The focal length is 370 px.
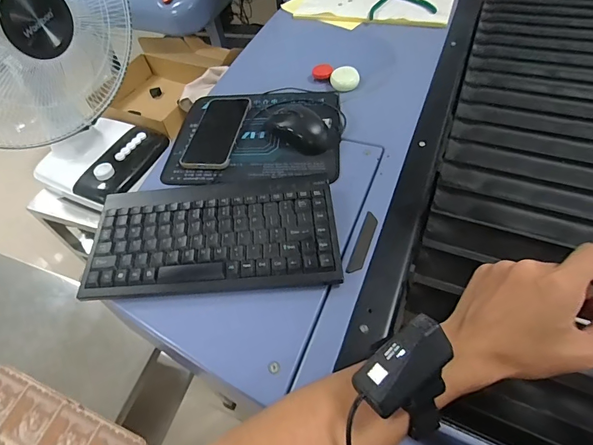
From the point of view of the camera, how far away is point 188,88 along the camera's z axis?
0.944m

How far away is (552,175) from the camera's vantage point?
503mm

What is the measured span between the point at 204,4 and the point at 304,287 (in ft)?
4.325

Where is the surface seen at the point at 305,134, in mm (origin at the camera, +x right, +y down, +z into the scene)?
(11, -127, 522)

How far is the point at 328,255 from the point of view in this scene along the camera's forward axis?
15.89 inches

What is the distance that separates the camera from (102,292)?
1.314 ft

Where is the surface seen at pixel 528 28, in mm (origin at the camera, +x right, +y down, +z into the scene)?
(411, -349, 679)

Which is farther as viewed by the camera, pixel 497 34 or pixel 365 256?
pixel 497 34

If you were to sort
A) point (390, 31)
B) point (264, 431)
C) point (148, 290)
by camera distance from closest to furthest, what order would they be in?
point (264, 431) → point (148, 290) → point (390, 31)

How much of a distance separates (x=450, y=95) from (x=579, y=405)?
0.418 meters

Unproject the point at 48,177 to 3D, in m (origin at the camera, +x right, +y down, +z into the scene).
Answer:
(-0.634, -0.114, 0.869)

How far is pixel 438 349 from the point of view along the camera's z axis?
0.906ft

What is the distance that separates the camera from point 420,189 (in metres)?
0.480

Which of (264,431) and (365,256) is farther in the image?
(365,256)

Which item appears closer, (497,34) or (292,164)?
(292,164)

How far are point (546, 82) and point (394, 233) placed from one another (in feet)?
1.231

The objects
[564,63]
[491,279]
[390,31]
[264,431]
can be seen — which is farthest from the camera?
[390,31]

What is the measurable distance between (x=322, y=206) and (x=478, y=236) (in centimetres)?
17.8

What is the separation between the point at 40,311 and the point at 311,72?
2.378 ft

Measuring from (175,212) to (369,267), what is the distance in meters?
0.240

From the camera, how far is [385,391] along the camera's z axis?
26.0 cm

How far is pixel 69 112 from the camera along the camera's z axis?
0.848 m

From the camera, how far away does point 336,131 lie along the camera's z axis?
54.2 cm
